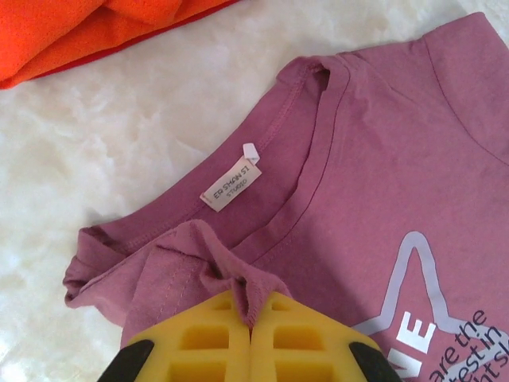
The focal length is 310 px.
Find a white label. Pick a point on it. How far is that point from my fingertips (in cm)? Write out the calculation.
Where the fingertips would meet: pixel (251, 307), depth ≈ 9.4 cm
White label: pixel (244, 173), depth ≈ 21.0 cm
Ahead = object depth - fingertip depth = 21.0 - 9.4 = 11.6 cm
Right of the fingertips ≈ -0.4 cm
Down from the fingertips ≈ -4.8 cm
Distance = √(ahead² + right² + down²) = √(11.6² + (-0.4)² + (-4.8)²) = 12.6 cm
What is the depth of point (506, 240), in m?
0.27
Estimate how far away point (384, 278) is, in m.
0.24
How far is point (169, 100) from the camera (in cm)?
20.6
